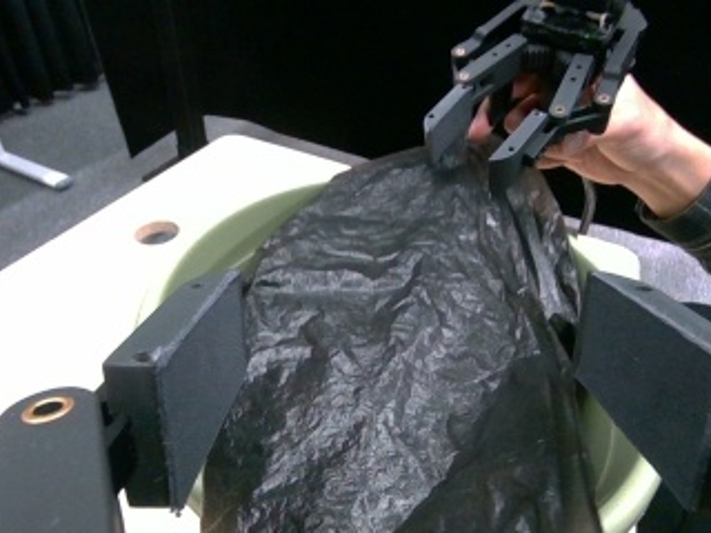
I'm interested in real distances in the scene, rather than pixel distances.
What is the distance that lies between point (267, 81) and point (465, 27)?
67.3 cm

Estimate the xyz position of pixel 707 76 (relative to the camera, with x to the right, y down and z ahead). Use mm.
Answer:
(759, -410, 1009)

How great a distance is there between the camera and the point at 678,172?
1.064 ft

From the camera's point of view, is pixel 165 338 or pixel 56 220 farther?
pixel 56 220

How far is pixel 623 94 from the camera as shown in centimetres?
28.5

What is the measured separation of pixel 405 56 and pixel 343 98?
0.250 metres

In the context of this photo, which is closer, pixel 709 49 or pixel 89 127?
pixel 709 49

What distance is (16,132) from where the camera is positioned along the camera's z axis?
203.9cm

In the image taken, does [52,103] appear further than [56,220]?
Yes

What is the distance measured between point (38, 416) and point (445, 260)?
158mm

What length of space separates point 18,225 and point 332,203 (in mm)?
1710

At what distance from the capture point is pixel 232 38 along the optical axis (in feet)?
4.863

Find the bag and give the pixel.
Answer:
(398, 300)

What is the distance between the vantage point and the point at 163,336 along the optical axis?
0.072 m

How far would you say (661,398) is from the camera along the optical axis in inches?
3.00

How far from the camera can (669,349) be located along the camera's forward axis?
7.4 centimetres

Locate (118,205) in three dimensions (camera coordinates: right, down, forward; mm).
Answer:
(-284, -74, 582)

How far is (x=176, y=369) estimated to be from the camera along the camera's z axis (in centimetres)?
7.0
